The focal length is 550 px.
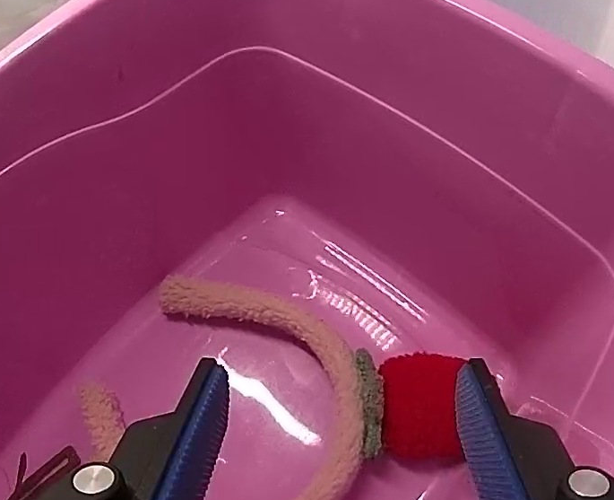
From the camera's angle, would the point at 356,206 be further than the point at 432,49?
Yes

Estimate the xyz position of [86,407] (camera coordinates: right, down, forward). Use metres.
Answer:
(-0.123, 0.086, 0.281)

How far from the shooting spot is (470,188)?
0.23m

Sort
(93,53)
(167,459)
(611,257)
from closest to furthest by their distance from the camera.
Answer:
(167,459) → (611,257) → (93,53)

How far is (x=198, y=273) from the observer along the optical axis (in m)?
0.34

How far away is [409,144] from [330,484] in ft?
0.53

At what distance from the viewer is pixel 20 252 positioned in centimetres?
23.3

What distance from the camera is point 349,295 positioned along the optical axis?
0.32 m

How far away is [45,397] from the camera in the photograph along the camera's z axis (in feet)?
0.96

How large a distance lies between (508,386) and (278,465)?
0.13m

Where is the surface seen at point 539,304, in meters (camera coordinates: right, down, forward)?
(0.107, 0.026, 0.239)

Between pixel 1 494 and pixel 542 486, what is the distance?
32.3cm

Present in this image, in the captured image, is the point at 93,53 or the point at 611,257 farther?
the point at 93,53

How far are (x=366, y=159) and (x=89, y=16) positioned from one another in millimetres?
147

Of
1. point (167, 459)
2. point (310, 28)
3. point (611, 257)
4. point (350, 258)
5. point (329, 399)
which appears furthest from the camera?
point (350, 258)

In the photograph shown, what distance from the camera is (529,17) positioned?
0.22m

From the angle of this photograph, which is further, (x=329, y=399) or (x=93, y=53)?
(x=329, y=399)

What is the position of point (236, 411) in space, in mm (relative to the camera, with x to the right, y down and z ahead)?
(-40, 89, 294)

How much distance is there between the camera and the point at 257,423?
0.29 meters

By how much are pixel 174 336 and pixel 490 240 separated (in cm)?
18.8

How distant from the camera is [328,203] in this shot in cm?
32.7

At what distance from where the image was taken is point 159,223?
29.9 centimetres

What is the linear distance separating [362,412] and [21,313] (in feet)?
0.58
